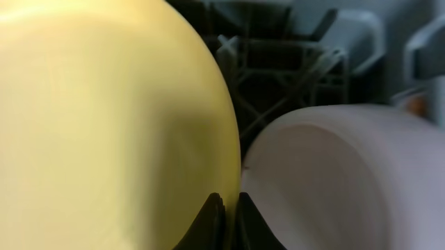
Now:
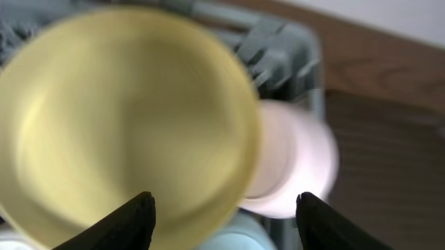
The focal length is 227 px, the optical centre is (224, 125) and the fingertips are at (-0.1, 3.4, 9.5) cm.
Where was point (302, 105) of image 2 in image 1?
[411, 107]
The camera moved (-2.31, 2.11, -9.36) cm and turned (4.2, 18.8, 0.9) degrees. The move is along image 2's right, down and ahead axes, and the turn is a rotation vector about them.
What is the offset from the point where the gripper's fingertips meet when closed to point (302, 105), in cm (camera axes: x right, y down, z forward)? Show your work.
Same point in image 1: (411, 107)
Lens distortion: small
Corrected for the turn = (411, 107) rotated by (-4.2, -18.8, -0.9) degrees = (309, 124)
Shift in y = 124 - 105 = 19 px
Pixels from centre = 124 - 125 = -1 px
Depth = (focal length × move down - pixels from centre × move ahead) / shift = (227 × 2.11 - (-1) × (-9.36)) / 19 = (478.97 - 9.36) / 19 = 469.61 / 19 = 24.7 cm
Right of the camera = (x - centre x) × depth / focal length = (302 - 224) × 24.7 / 227 = 8.5 cm
Down from the camera = (y - centre y) × depth / focal length = (105 - 125) × 24.7 / 227 = -2.2 cm
From the fingertips = (right, down, depth) - fingertips = (8.5, -2.2, 24.7) - (-0.1, 3.4, 9.5) = (8.6, -5.6, 15.2) cm
Between the fingers? no
